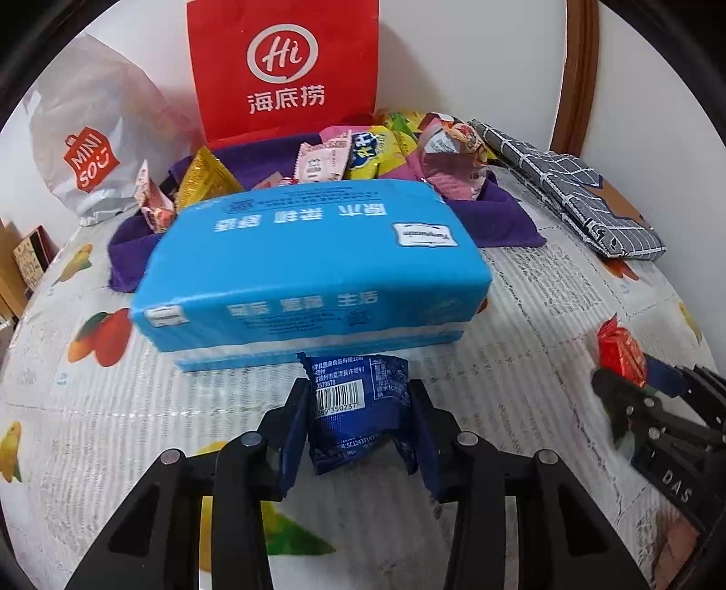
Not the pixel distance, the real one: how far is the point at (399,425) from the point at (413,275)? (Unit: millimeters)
55 millimeters
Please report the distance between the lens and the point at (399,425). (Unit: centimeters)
9.5 centimeters
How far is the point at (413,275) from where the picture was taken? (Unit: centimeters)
10.1 centimeters
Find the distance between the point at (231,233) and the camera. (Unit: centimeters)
11.0 centimeters
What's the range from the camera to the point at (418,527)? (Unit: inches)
3.5 inches
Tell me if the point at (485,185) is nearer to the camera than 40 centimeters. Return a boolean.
true
